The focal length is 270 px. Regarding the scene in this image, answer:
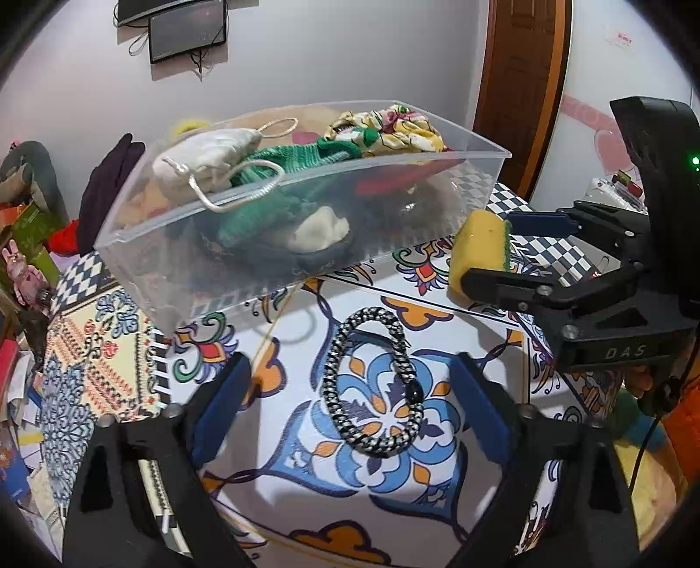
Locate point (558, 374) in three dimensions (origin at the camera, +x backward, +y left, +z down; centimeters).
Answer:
(-12.1, -12.7, 5.6)

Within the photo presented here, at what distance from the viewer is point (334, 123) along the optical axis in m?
0.171

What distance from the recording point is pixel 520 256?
0.635 ft

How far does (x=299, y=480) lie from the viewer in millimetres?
92

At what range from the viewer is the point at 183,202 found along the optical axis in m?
0.111

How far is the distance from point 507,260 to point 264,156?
0.160 m

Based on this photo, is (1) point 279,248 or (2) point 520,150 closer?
(1) point 279,248

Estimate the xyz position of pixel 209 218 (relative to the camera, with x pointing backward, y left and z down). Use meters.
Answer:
(-0.100, 0.060, -0.027)

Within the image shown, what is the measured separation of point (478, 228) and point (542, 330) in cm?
8.1

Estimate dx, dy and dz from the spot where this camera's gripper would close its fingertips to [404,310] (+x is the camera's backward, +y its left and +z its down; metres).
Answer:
(-0.023, -0.032, -0.018)

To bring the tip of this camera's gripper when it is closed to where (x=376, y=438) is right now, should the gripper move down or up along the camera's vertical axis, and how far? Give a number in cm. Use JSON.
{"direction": "down", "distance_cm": 3.4}

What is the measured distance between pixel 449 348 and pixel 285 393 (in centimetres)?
8.9

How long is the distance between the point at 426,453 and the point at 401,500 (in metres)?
0.025

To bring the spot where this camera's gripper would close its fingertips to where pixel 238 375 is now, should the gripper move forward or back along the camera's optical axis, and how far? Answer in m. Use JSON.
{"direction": "back", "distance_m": 0.034}

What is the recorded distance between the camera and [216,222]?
0.340 ft

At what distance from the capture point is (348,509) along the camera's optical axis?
0.084 meters

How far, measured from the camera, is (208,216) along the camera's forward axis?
0.099m

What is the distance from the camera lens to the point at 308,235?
13.7cm

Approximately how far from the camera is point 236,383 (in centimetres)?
9.4

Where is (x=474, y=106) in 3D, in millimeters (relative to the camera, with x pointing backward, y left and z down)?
(-1754, -1053, -1493)

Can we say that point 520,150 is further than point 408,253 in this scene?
Yes

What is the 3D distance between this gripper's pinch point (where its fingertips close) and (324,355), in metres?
0.014

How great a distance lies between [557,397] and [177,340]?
22.7 cm

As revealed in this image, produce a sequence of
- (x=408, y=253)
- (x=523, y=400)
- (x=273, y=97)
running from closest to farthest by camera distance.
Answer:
(x=523, y=400) → (x=408, y=253) → (x=273, y=97)

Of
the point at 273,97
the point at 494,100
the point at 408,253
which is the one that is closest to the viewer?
the point at 408,253

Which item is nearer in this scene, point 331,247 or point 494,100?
point 331,247

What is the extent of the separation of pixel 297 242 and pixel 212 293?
0.055 m
